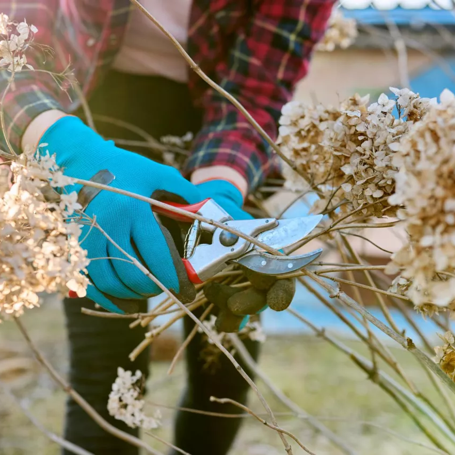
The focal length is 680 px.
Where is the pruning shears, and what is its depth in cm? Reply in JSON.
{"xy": [226, 243], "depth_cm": 53.2}
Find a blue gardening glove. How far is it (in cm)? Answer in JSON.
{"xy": [123, 217], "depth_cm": 54.5}
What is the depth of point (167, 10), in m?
0.811
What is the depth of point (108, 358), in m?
0.803
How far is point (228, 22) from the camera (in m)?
0.786
